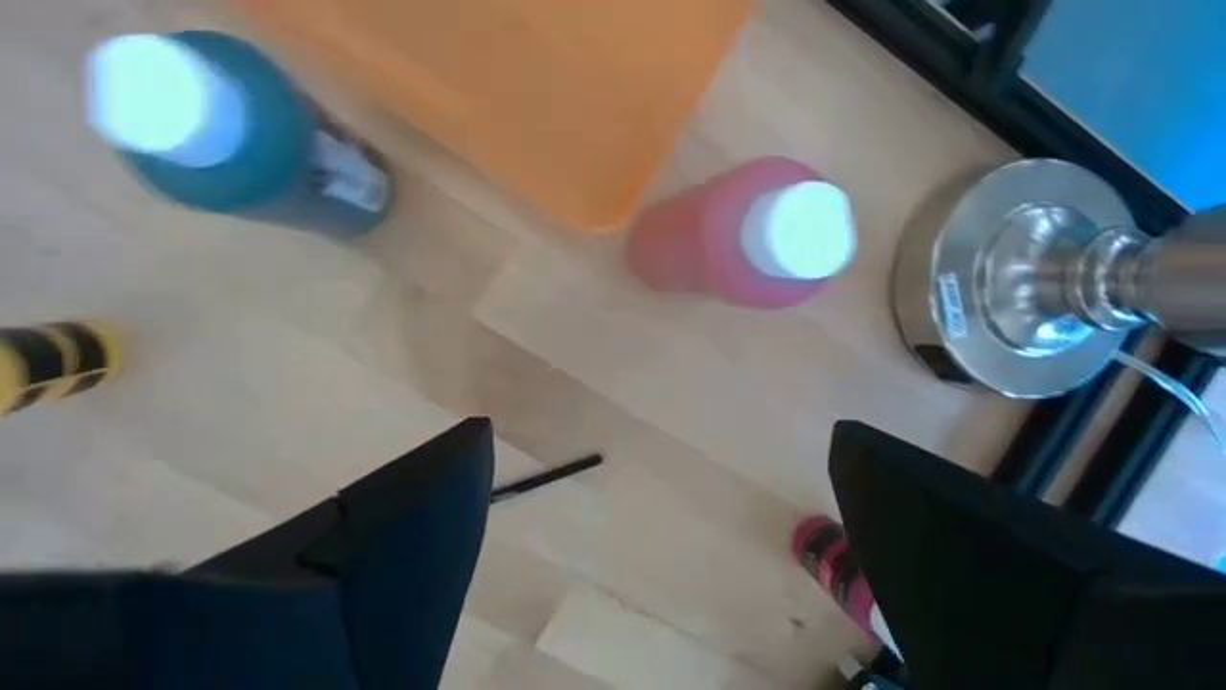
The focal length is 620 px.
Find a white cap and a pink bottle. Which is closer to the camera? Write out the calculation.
White cap: pixel (163, 102), depth ~ 14.6 cm
Pink bottle: pixel (748, 240), depth ~ 18.4 cm
Depths: 14.6 < 18.4
Answer: white cap
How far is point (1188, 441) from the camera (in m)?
0.381
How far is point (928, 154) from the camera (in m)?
0.347
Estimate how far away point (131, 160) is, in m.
0.159
